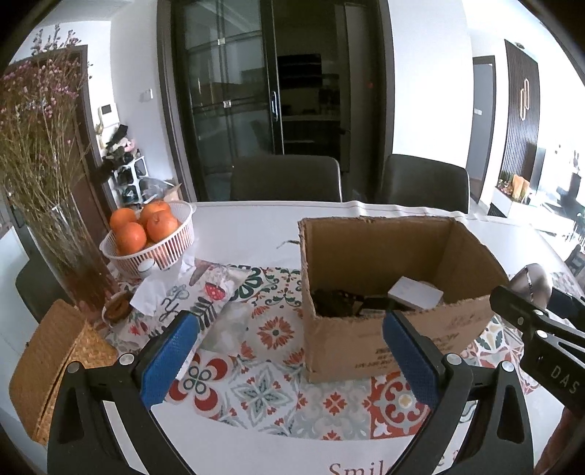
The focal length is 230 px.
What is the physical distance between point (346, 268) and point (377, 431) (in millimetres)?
228

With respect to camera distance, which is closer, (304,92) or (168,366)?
(168,366)

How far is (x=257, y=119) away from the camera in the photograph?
1343 mm

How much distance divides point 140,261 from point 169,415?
30.6 centimetres

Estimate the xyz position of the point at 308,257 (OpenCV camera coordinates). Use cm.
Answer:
(2.4, 1.2, 29.8)

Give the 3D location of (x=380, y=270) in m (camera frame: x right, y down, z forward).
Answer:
(0.134, 0.033, 0.314)

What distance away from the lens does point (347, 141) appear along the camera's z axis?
57.65 inches

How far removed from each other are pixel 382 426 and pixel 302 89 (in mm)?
1756

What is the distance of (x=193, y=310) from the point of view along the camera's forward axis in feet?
0.955

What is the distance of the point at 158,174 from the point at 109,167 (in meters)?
0.459

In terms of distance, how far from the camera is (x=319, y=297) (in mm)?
326

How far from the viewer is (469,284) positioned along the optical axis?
0.763 ft

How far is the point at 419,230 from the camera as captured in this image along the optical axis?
27.0cm

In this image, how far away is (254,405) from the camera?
227 mm

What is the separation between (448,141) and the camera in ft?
3.576

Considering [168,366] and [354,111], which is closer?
[168,366]

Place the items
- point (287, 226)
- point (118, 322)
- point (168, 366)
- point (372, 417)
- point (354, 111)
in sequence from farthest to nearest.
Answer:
point (354, 111) > point (287, 226) > point (118, 322) > point (372, 417) > point (168, 366)
